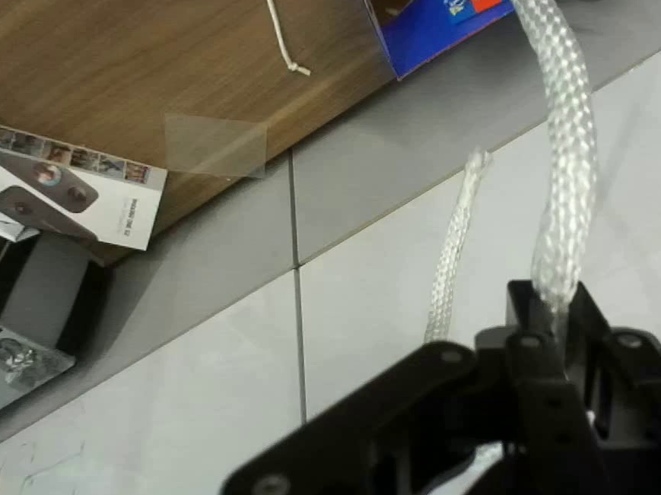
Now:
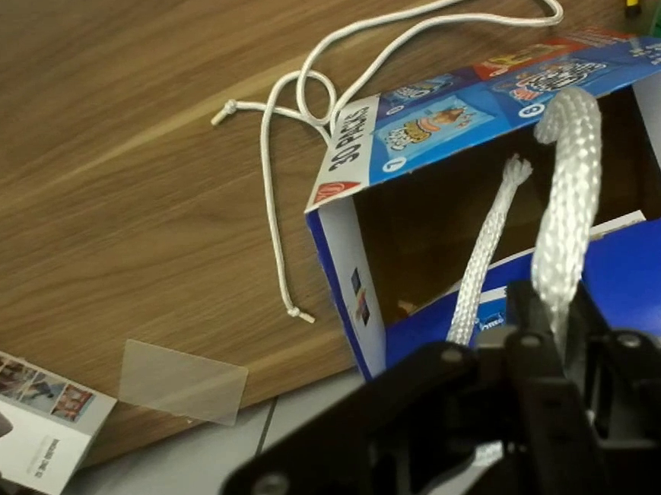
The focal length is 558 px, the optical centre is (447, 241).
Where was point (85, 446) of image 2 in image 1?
[158, 202]
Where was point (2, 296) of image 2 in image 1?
[53, 90]
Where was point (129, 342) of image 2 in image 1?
[167, 115]
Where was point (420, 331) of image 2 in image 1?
[405, 22]
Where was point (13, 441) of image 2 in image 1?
[101, 206]
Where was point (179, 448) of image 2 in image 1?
[225, 204]
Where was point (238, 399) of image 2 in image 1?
[263, 153]
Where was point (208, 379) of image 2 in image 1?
[237, 139]
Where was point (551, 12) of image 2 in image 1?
out of view
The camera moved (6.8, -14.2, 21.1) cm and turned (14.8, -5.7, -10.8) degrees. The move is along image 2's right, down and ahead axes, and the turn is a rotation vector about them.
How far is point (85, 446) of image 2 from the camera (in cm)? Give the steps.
Same point in image 1: (158, 202)
Lens distortion: small
Without the rotation = (158, 202) rotated by (-14.8, 5.7, 10.8) degrees = (223, 298)
Parallax in y = 298 - 446 = -148 px
Pixels from centre = 298 - 241 = 57 px
Depth = (focal length × move down - pixels from centre × move ahead) / parallax = (558 × (-14.2) - 57 × 21.1) / (-148) = (-7923.6 - 1202.7) / (-148) = -9126.3 / (-148) = 61.7 cm
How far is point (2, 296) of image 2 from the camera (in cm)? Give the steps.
Same point in image 1: (53, 90)
Lens distortion: small
Without the rotation = (53, 90) rotated by (-14.8, 5.7, 10.8) degrees = (165, 183)
Parallax in x = 165 - 2 = 163 px
Pixels from centre = 165 - 447 = -282 px
Depth = (focal length × move right - pixels from centre × move ahead) / parallax = (558 × 6.8 - (-282) × 21.1) / 163 = (3794.4 - (-5950.2)) / 163 = 9744.6 / 163 = 59.8 cm
